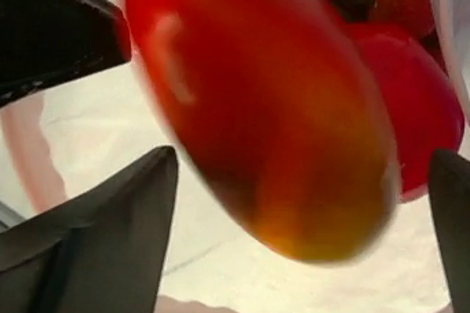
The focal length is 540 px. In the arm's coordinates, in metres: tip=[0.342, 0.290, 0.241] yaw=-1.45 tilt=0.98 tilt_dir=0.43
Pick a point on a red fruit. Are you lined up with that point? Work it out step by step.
Red fruit: pixel (419, 97)
Where the gripper would land if lowered vertically: (301, 158)
Error right in the picture ≈ 0.020 m
Error up in the picture ≈ 0.018 m
Picture right, in the arm's axes = (cos(yaw), sin(yaw)) = (cos(-1.45), sin(-1.45)) = (0.121, -0.993)
Picture up, in the arm's axes = (-sin(yaw), cos(yaw)) = (0.993, 0.121)
Move = error right × picture right + error up × picture up = 0.020 × (0.121, -0.993) + 0.018 × (0.993, 0.121) = (0.020, -0.018) m
Target = tip + move = (0.342, 0.290) + (0.020, -0.018) = (0.362, 0.272) m
Distance to move = √(0.020² + (-0.018)²) = 0.027 m
Lined up (within 0.02 m)? 0.027 ≥ 0.02, so no
